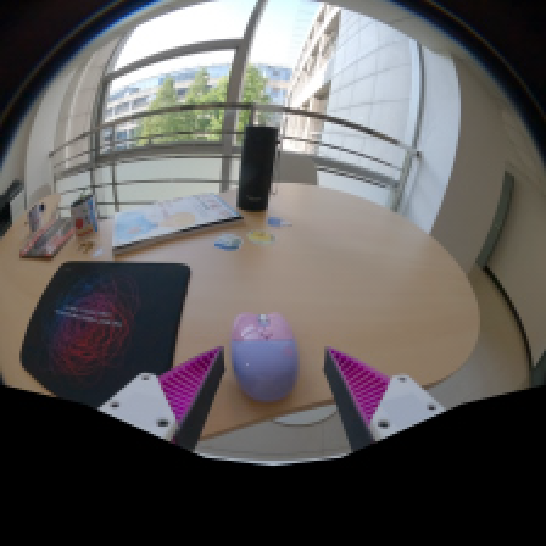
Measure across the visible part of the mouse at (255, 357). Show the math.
Physical span ≈ 5.8 cm
Opposite edges: (232, 357), (296, 357)
Apparent span = 296 - 232 = 64 px
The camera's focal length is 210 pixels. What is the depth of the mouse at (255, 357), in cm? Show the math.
Distance from the camera = focal length × physical span / apparent span = 210 × 5.8 / 64 = 19.0 cm
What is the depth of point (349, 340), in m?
0.244
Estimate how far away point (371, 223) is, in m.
0.582
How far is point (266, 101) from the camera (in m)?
1.218
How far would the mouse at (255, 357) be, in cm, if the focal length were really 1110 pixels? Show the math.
Distance from the camera = focal length × physical span / apparent span = 1110 × 5.8 / 64 = 100.6 cm
